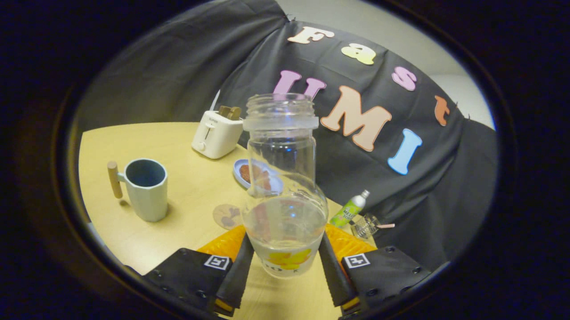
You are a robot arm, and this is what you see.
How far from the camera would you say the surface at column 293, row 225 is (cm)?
8.4 centimeters.
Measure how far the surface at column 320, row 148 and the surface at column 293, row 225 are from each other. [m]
0.734 meters.
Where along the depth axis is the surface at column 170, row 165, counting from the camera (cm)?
33.6 centimeters.
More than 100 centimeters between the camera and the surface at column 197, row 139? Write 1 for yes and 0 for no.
0
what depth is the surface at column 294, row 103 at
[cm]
7.1 centimeters.
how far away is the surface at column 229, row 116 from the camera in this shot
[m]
0.471 meters.
